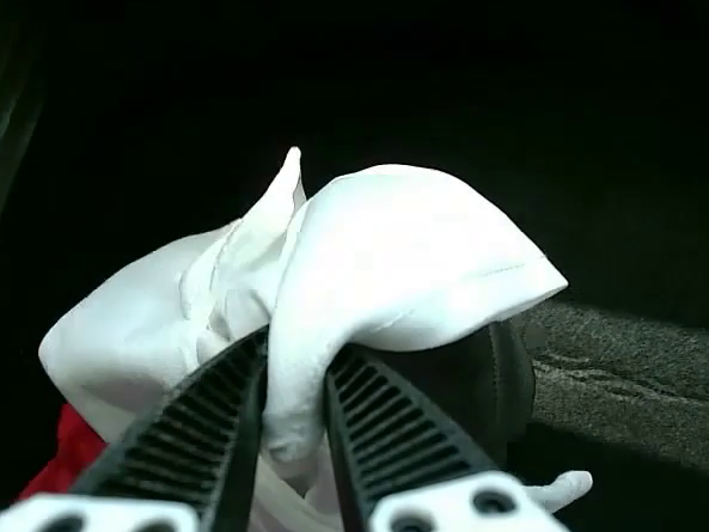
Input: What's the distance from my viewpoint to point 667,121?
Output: 32.8 cm.
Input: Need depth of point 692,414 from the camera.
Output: 29.3 cm.
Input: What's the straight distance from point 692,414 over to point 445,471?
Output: 26.6 cm.
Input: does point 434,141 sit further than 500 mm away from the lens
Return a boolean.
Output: False
